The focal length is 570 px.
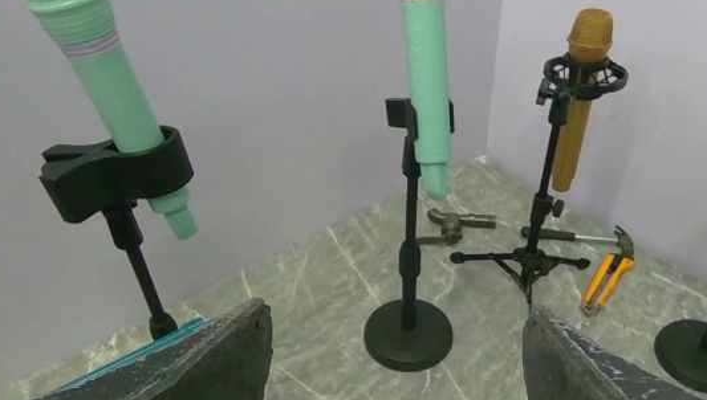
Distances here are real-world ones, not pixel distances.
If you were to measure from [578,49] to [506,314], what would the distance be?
0.337 meters

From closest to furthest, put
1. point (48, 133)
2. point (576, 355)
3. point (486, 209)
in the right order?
1. point (576, 355)
2. point (48, 133)
3. point (486, 209)

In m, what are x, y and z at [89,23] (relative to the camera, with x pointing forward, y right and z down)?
(0.383, -0.161, -0.108)

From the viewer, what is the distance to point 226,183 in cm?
75.3

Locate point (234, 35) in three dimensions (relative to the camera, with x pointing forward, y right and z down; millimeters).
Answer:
(678, -131, -184)

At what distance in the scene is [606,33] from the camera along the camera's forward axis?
24.15 inches

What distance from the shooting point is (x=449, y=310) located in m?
0.737

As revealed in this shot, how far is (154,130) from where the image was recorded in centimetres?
44.1

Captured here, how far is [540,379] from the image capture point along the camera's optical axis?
0.390 feet

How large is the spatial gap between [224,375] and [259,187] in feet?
2.240

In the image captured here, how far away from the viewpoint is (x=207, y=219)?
2.485 ft

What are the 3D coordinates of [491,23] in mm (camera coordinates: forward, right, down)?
(926, 224, -284)

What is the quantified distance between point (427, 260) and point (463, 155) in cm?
29.2

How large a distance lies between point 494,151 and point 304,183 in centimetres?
40.3

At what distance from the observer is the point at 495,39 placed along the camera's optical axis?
947 mm

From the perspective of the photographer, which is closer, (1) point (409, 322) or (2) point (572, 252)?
(1) point (409, 322)

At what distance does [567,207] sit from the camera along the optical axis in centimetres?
95.9

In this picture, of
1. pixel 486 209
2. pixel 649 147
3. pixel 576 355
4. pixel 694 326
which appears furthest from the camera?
pixel 486 209

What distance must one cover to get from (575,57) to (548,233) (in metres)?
0.305

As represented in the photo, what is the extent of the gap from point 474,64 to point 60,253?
0.656 meters

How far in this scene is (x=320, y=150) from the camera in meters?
0.823

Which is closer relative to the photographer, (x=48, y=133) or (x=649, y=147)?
(x=48, y=133)

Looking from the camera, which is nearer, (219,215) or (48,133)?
(48,133)
